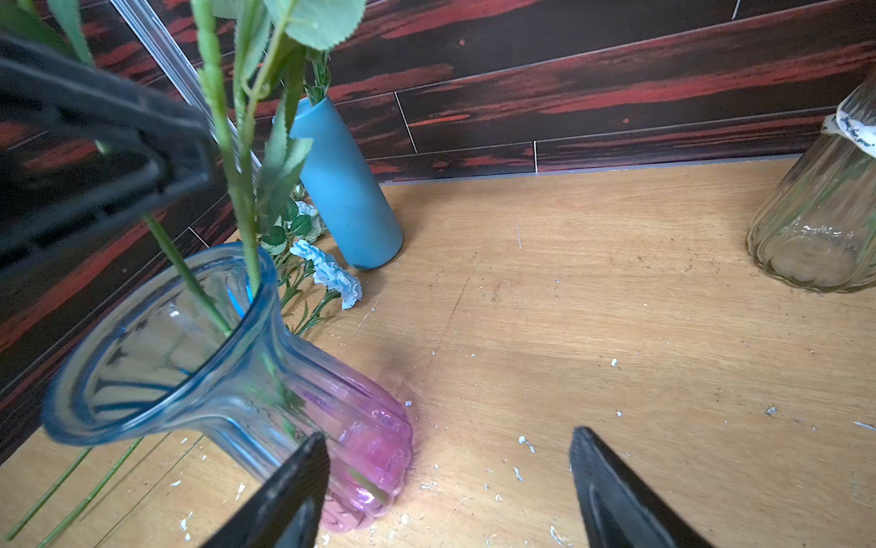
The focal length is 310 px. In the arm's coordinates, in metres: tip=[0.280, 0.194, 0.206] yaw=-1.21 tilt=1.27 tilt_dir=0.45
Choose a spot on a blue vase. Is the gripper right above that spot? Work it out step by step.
Blue vase: pixel (339, 179)
Spot straight below the gripper: (513, 542)
Offset right in the picture: about -0.156 m
Offset up in the picture: about 0.322 m
Picture right, in the arm's axes = (cos(yaw), sin(yaw)) = (cos(-1.21), sin(-1.21)) = (0.353, -0.936)
Picture up, in the arm's axes = (-sin(yaw), cos(yaw)) = (0.936, 0.353)
Move = offset right * picture right + offset up * picture up = -0.156 * (0.353, -0.936) + 0.322 * (0.936, 0.353) = (0.246, 0.260) m
Target = tip + move = (0.280, 0.194) + (0.246, 0.260) = (0.526, 0.454) m
Distance to move = sqrt(0.246^2 + 0.260^2) = 0.358 m
Lined up (within 0.02 m)? 0.358 >= 0.02, so no
